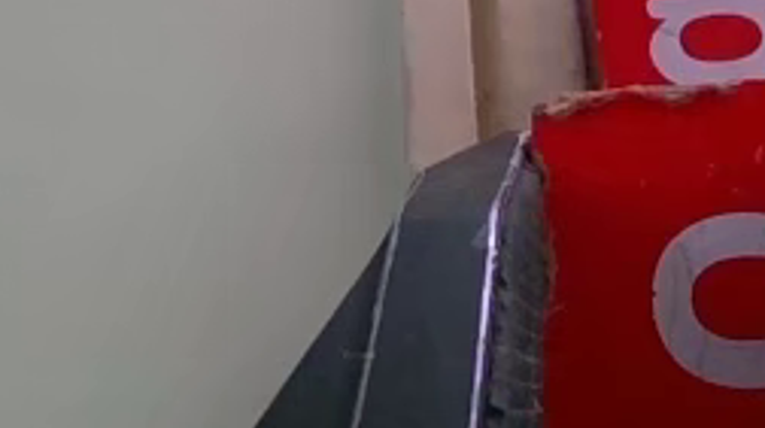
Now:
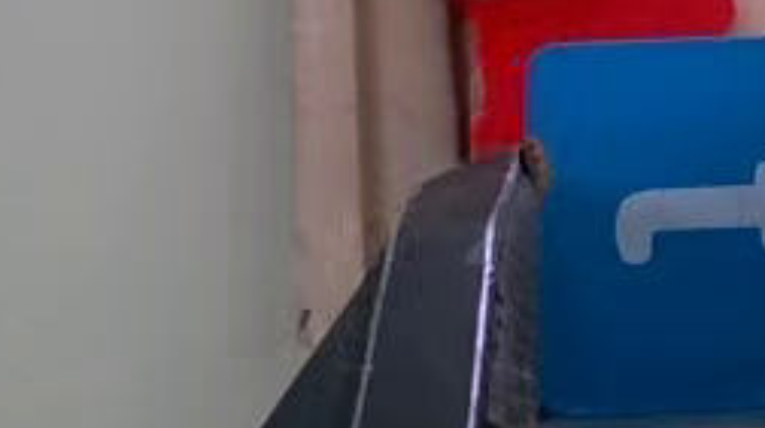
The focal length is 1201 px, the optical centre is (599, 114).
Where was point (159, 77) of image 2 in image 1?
[259, 290]
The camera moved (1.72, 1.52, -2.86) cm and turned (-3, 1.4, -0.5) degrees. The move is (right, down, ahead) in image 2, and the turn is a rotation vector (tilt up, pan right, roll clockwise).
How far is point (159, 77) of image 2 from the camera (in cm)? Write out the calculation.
Match in image 1: (259, 290)
Lens distortion: small
Corrected for the turn = (259, 290) rotated by (3, -1.4, 0.5) degrees = (228, 224)
Shift in y = 224 − 77 = 147 px
Pixels from centre = 224 − 114 = 110 px
Depth = (focal length × move down − pixels from centre × move ahead) ÷ shift = (1201 × 1.52 − 110 × (-2.86)) ÷ 147 = (1825.52 − (-314.6)) ÷ 147 = 2140.12 ÷ 147 = 14.6 cm
